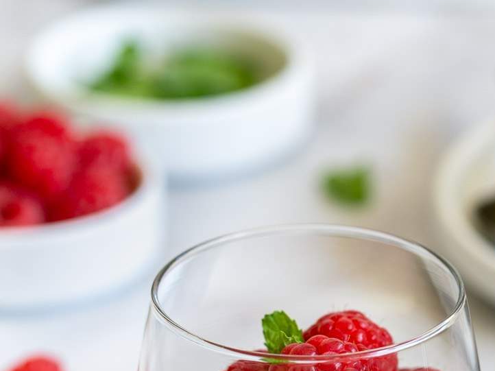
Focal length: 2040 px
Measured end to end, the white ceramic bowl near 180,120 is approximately 10 cm.
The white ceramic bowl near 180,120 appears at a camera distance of 68 cm.
